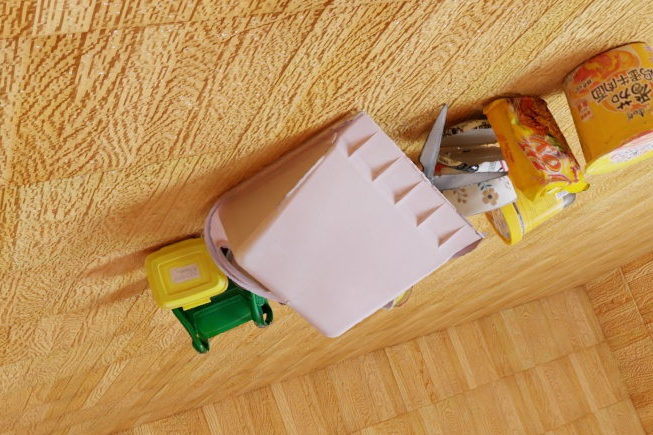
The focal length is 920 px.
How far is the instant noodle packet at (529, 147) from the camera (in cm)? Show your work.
Edge pixels: (515, 95), (554, 193)
True size ~ 12.1 cm
Size in the image = sqrt((554 - 515)**2 + (193 - 95)**2) = 105 px
Depth = focal length * true size / size in the image = 920 * 12.1 / 105 = 106.0 cm
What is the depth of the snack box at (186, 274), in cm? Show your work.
Edge pixels: (154, 300), (224, 274)
True size ~ 9.3 cm
Size in the image = sqrt((224 - 154)**2 + (300 - 274)**2) = 75 px
Depth = focal length * true size / size in the image = 920 * 9.3 / 75 = 114.1 cm
